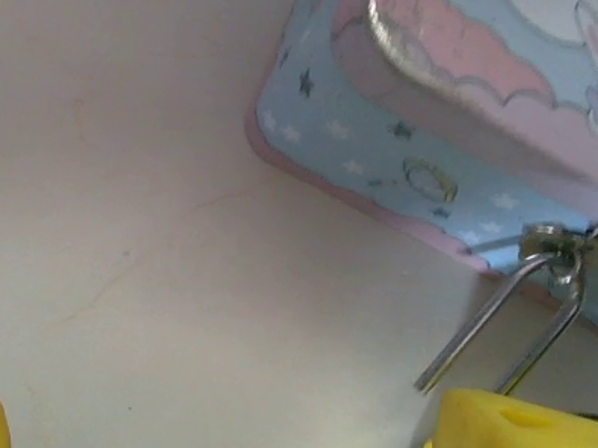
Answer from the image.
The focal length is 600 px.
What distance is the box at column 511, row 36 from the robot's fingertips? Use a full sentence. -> The distance from the fingertips to the box at column 511, row 36 is 9.7 cm.
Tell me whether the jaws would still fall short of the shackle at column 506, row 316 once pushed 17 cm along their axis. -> no
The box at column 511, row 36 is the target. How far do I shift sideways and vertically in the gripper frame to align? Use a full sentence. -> In the gripper frame, pointing the fingers straight at the box at column 511, row 36 calls for a shift of 6.0 cm to the right and 4.8 cm up.
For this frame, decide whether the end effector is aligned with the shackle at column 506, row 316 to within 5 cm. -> no
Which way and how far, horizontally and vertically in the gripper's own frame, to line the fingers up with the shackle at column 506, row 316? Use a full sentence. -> The sideways and vertical offset from the gripper's axis to the shackle at column 506, row 316 is 9.7 cm to the right and 5.2 cm down.
